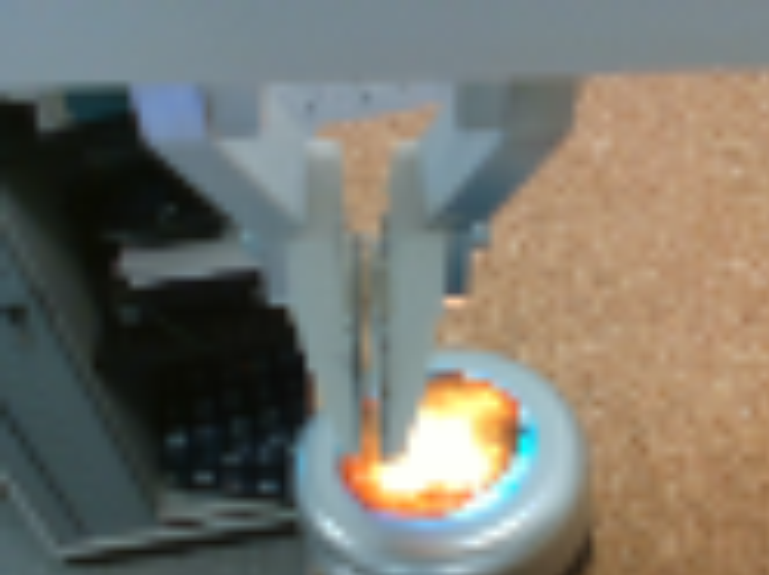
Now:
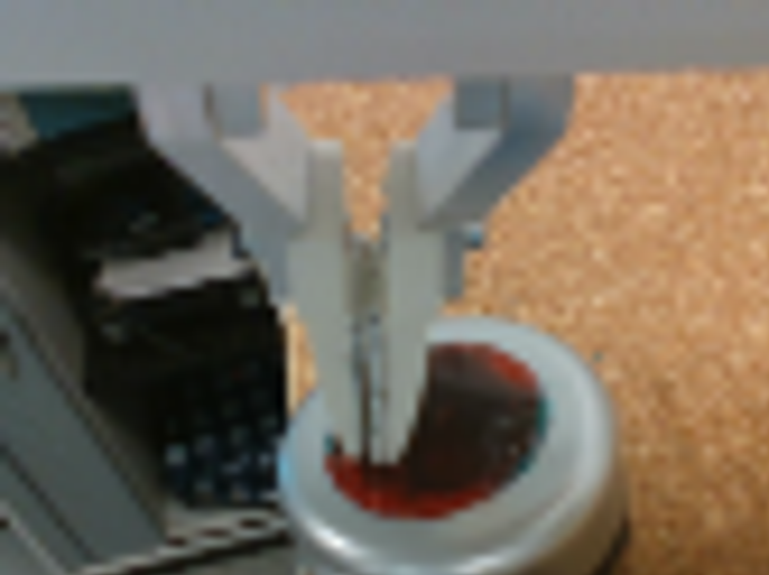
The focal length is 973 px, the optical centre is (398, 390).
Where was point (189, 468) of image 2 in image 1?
[189, 454]
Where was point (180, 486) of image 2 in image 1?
[179, 471]
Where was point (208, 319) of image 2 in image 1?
[220, 311]
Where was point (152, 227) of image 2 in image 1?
[172, 217]
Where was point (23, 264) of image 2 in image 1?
[45, 241]
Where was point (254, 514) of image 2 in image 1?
[249, 505]
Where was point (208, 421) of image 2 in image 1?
[211, 410]
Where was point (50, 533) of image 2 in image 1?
[49, 506]
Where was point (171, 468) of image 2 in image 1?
[171, 452]
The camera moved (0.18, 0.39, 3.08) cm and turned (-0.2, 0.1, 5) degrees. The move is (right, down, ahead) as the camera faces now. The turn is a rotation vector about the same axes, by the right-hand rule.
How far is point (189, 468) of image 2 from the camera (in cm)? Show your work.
Match in image 1: (189, 454)
Lens distortion: small
Corrected for the turn = (189, 454) rotated by (0.2, -0.1, -5) degrees = (194, 469)
Shift in x = 194 − 189 = 5 px, too small to triangulate
Depth ≈ 176.7 cm
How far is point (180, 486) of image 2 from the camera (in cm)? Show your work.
Match in image 1: (179, 471)
Lens distortion: small
Corrected for the turn = (179, 471) rotated by (0.2, -0.1, -5) degrees = (185, 486)
Shift in x = 185 − 180 = 5 px, too small to triangulate
Depth ≈ 173.9 cm
